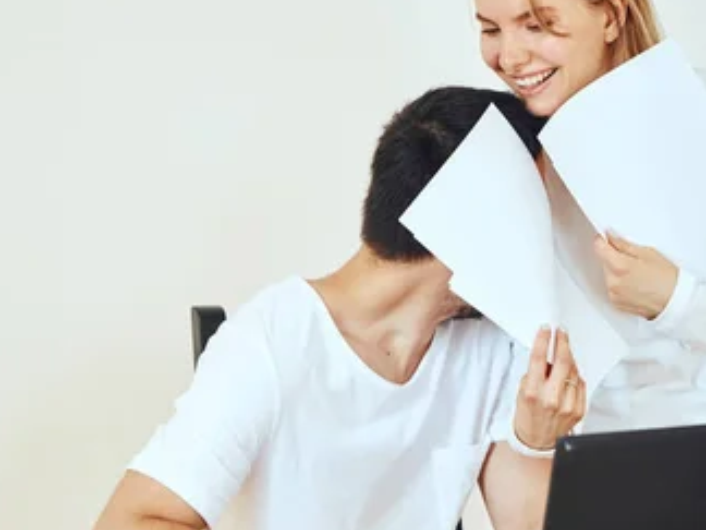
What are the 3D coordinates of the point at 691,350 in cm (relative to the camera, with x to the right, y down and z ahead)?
(41, 10, 205)

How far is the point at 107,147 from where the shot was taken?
123 inches

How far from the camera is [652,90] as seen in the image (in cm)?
194

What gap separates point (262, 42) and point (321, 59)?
4.7 inches

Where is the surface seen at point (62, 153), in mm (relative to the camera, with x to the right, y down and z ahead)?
(-538, -206, 3088)

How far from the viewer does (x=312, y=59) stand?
10.5 ft

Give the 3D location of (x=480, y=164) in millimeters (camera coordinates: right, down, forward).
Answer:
(138, -108, 1831)

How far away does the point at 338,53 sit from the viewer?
127 inches

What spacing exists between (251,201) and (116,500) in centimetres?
139

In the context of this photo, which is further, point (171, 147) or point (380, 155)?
point (171, 147)

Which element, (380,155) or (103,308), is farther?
(103,308)

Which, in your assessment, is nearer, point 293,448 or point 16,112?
point 293,448

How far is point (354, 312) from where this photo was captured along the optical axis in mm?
2049

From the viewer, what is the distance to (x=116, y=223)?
123 inches

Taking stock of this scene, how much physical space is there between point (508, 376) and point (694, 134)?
1.29 ft

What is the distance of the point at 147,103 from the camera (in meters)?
3.13

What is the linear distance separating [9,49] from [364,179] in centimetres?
72

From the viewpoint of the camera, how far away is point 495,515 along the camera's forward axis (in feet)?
6.88

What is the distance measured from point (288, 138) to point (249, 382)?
4.27 feet

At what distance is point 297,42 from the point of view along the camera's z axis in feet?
10.5

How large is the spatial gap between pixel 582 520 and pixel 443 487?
70 centimetres
